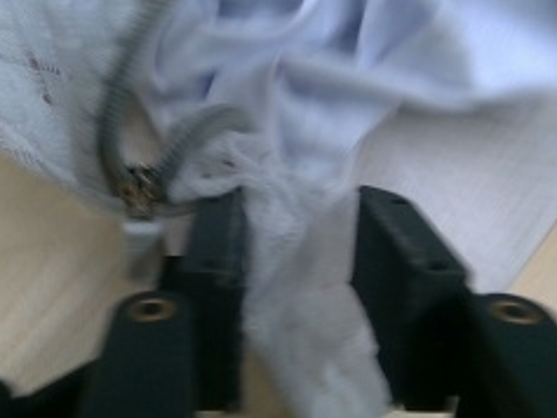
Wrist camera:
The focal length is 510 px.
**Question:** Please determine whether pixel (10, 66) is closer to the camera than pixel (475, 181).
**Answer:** Yes

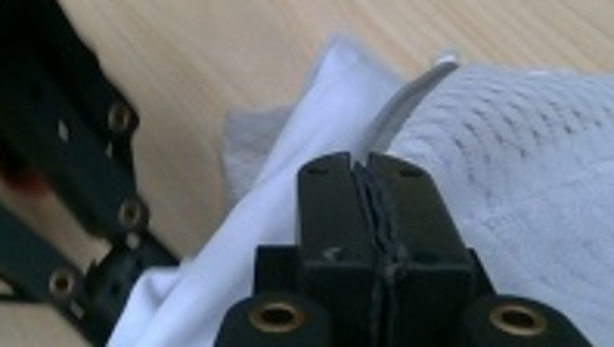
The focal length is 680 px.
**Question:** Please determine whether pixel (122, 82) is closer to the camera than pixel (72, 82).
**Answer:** No

